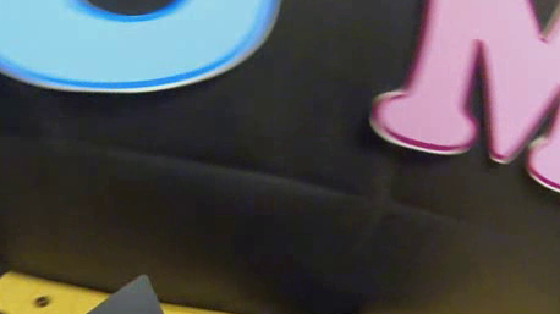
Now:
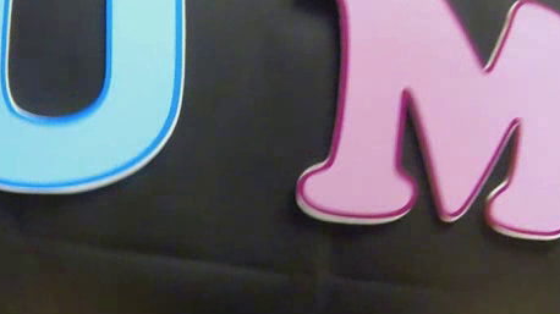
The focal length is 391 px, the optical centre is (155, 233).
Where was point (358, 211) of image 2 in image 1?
[425, 141]
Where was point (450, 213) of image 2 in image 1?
[500, 155]
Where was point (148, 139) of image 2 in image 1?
[234, 43]
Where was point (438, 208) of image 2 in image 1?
[491, 149]
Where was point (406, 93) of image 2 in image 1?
[478, 44]
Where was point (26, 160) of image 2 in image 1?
[86, 57]
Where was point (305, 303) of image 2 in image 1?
[356, 227]
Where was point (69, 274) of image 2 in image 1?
[115, 186]
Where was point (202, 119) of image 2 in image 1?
[285, 36]
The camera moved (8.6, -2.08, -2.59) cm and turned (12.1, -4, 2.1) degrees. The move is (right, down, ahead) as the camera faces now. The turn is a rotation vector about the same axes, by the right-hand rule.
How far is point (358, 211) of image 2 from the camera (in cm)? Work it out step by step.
Match in image 1: (425, 141)
Lens distortion: too large to triangulate
Depth ≈ 32.7 cm
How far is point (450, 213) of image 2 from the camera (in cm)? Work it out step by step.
Match in image 1: (500, 155)
Lens distortion: too large to triangulate
Depth ≈ 30.3 cm
